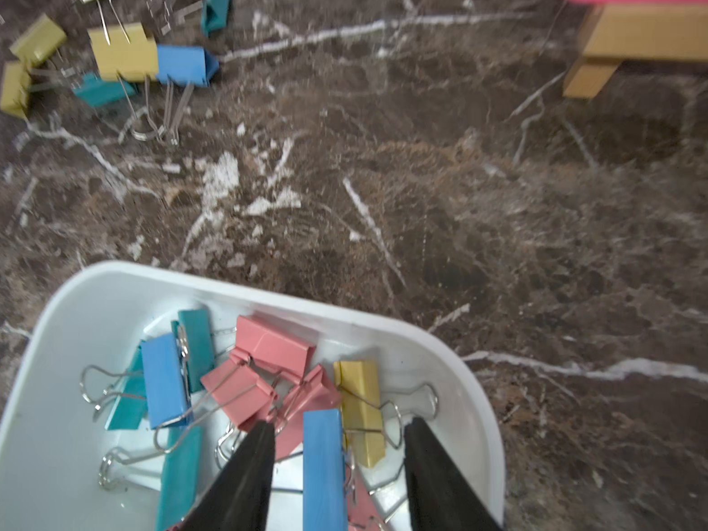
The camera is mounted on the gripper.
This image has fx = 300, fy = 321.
Give the depth of the storage box at (59, 392) relative to the camera. Use cm. Return JSON.
Answer: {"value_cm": 16.9}
Give the depth of the surface at (393, 494) relative to the camera. Use cm. Return JSON.
Answer: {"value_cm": 17.4}
Give the depth of the surface at (289, 142) relative to the camera. Use cm. Return JSON.
Answer: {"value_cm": 23.6}
Give the depth of the surface at (691, 149) relative to the camera. Use cm. Return JSON.
Answer: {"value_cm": 19.2}
Give the depth of the surface at (186, 227) relative to the camera. Use cm. Return JSON.
Answer: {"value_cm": 23.5}
Give the depth of the surface at (519, 68) relative to the camera. Use cm. Return JSON.
Answer: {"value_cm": 21.9}
9 centimeters — is the surface at (636, 150) closer than that to the camera? Return JSON.
Answer: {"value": false}
